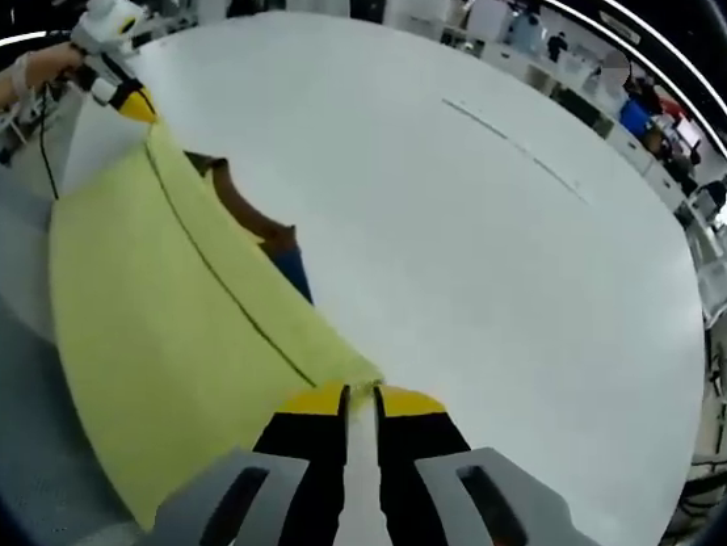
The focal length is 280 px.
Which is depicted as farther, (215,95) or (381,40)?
(381,40)

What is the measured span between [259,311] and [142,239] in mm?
124

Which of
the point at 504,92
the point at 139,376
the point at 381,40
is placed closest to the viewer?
the point at 139,376

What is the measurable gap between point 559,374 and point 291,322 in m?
0.19

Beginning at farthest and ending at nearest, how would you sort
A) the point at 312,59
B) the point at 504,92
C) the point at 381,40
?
the point at 381,40
the point at 504,92
the point at 312,59

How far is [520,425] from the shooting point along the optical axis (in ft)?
0.46

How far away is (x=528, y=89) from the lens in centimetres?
60.7

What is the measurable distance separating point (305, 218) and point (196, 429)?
0.16 meters

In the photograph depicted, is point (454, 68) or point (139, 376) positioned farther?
point (454, 68)

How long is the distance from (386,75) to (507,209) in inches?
13.99

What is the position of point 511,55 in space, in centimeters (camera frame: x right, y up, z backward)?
(113.5, 164.1, -140.5)

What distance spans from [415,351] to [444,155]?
0.727 ft

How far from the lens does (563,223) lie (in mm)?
255

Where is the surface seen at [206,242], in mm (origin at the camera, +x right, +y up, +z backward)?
(-112, 21, -176)

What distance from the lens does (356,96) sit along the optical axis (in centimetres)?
34.0

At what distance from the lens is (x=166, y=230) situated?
17.6 centimetres

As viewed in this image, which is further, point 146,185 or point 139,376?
point 146,185

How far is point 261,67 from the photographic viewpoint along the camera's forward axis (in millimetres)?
393

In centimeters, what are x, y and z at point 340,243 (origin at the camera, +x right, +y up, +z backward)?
(-1.6, 2.1, -19.6)

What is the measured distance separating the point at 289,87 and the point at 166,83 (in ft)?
1.02

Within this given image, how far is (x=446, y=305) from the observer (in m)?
0.18

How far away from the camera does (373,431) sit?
0.439 feet

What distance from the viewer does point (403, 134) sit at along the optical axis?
11.51 inches
